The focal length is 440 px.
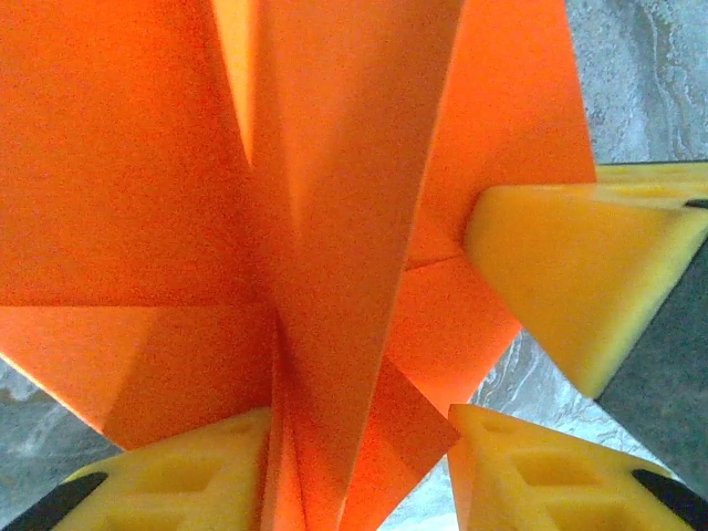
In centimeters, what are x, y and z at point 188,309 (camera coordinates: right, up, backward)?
(-3.1, -0.8, -7.9)

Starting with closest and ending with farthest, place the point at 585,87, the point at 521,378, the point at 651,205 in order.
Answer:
the point at 651,205 < the point at 585,87 < the point at 521,378

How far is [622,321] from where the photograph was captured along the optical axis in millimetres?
67

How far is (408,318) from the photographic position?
93mm

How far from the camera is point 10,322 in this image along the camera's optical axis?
0.069 metres

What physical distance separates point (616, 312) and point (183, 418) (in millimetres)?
79

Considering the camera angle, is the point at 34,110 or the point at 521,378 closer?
the point at 34,110

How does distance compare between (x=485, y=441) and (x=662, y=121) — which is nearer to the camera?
(x=485, y=441)

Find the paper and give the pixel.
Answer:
(332,166)

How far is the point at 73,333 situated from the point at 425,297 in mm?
66

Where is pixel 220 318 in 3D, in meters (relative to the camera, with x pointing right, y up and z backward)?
(-0.026, -0.010, -0.082)

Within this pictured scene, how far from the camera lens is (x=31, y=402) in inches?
3.08

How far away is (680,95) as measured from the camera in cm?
17.6

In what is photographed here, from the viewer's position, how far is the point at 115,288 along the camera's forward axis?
0.074 metres

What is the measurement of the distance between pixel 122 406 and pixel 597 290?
8.4 cm

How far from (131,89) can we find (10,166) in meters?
0.022

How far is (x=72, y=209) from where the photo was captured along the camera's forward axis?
7.1cm

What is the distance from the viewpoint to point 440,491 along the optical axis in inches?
6.15
